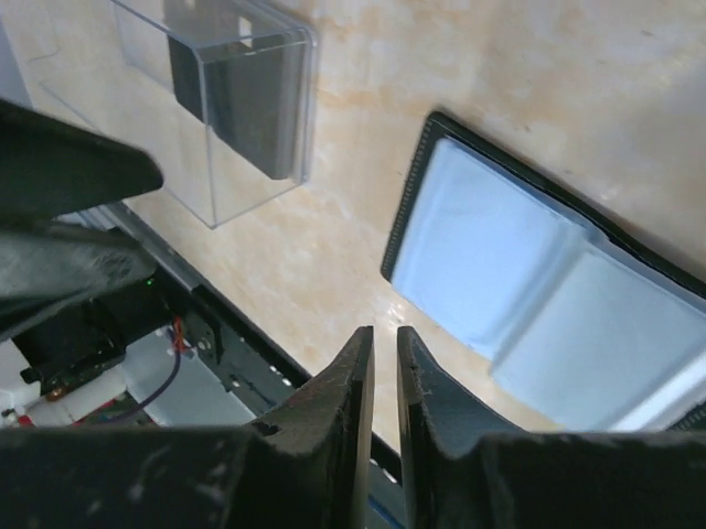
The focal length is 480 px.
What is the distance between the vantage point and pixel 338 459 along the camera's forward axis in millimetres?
77

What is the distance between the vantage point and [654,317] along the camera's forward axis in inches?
6.35

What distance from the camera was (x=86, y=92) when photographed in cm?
45.6

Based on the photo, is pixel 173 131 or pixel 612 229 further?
pixel 173 131

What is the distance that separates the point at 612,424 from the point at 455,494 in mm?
186

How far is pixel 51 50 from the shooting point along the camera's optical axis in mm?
469

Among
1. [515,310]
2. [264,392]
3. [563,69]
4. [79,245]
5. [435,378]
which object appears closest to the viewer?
[435,378]

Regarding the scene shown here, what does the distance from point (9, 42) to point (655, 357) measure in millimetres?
725

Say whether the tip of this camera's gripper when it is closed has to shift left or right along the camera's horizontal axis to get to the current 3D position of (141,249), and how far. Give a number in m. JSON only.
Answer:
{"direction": "left", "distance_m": 0.068}

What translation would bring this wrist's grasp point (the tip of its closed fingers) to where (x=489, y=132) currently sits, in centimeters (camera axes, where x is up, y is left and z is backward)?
(7.4, -4.4, -3.8)

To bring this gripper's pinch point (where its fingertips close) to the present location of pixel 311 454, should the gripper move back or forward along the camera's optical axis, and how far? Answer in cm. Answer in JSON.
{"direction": "back", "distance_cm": 9.4}

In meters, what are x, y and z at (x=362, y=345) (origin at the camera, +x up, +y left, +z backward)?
(-0.021, -0.003, -0.123)

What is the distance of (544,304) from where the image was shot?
193 millimetres

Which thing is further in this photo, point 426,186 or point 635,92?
point 426,186

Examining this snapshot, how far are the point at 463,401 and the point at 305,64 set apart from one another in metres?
0.20

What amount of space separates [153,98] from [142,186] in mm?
248

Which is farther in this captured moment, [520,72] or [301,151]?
[301,151]

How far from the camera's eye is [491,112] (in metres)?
0.18

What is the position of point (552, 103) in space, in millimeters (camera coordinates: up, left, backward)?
(58, -71, -164)

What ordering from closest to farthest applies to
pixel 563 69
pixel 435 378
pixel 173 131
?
pixel 435 378, pixel 563 69, pixel 173 131

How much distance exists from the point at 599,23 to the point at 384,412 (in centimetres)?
28.5

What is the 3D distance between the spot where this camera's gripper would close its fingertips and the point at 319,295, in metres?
0.19

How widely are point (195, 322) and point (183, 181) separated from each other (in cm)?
17.7

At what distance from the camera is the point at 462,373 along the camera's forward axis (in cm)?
26.8

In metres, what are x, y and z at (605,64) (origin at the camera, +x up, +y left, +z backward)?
(0.065, -0.081, -0.146)

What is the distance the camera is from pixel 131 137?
17.13 inches

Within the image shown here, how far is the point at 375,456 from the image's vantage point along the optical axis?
40.0 cm
